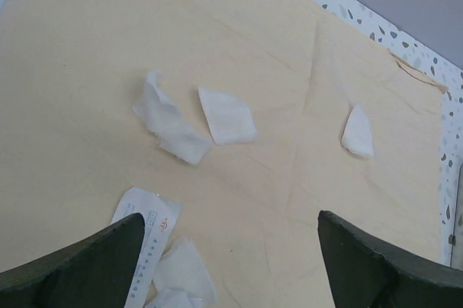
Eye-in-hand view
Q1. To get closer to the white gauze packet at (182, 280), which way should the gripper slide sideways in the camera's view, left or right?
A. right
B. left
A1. B

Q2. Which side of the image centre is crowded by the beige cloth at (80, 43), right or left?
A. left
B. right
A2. A

